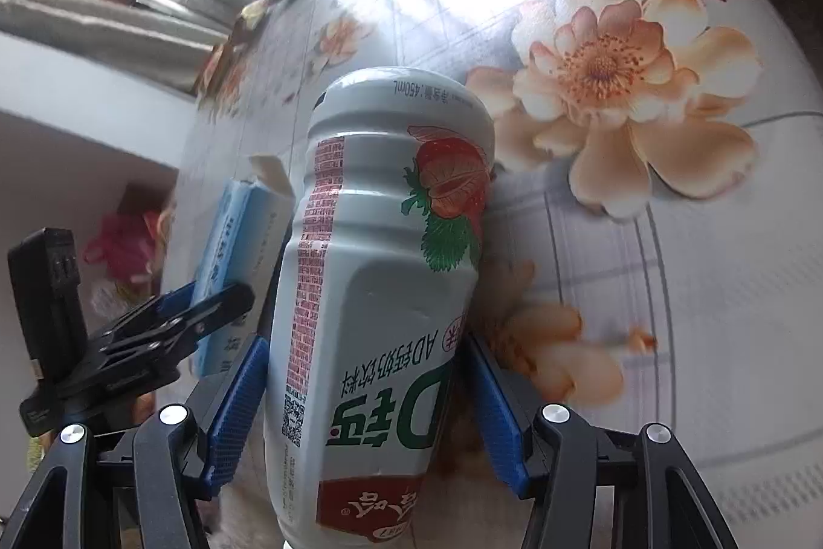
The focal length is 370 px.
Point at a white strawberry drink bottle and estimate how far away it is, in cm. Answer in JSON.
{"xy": [376, 312], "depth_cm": 9.0}
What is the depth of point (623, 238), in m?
0.096
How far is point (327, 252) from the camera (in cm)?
9.1
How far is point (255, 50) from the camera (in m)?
0.408
